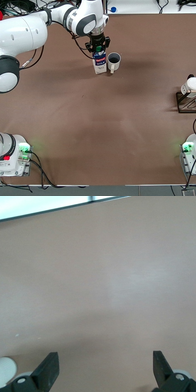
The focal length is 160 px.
the white mug at <0, 369> left/right from fingers - 12.2 in left
Image vertical correction to aim the jaws at the white mug at <0, 369> - down
approach-axis distance from fingertips to the white mug at <0, 369> - 10.3 in
